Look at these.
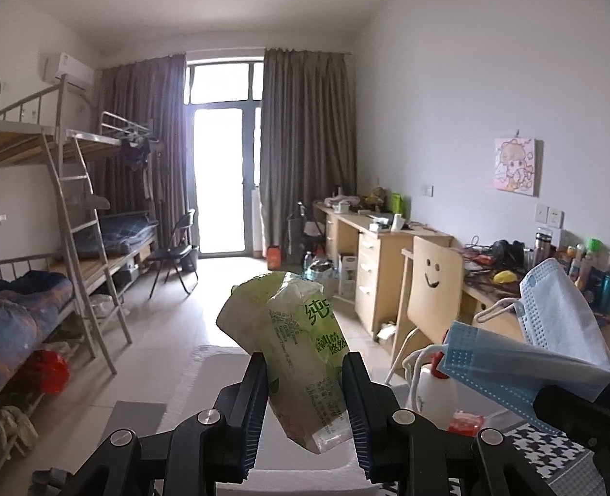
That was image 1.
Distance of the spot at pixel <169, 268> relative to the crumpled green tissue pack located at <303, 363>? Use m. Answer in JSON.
{"result_m": 3.39}
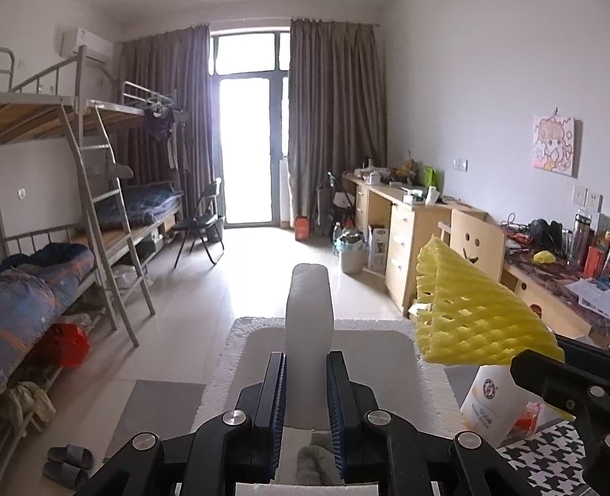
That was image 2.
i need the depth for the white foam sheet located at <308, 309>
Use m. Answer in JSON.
{"result_m": 0.13}
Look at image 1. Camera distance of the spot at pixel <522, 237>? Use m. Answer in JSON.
{"result_m": 1.23}
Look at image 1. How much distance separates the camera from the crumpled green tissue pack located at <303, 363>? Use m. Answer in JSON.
{"result_m": 0.10}
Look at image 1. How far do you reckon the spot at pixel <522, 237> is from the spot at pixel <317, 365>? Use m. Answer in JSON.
{"result_m": 1.58}
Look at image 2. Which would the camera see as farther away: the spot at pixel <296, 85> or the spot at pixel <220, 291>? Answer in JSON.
{"result": "spot at pixel <296, 85>"}
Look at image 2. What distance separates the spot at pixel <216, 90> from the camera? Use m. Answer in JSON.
{"result_m": 3.18}
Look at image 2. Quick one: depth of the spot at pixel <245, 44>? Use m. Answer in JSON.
{"result_m": 3.08}
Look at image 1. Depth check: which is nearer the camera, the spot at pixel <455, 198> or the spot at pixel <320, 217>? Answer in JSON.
{"result": "spot at pixel <455, 198>"}
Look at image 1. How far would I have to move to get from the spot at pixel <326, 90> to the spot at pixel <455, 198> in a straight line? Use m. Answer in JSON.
{"result_m": 2.43}
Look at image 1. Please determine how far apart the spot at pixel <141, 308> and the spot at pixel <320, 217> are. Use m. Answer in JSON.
{"result_m": 2.08}
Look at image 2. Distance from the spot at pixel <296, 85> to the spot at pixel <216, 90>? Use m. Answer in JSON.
{"result_m": 0.97}
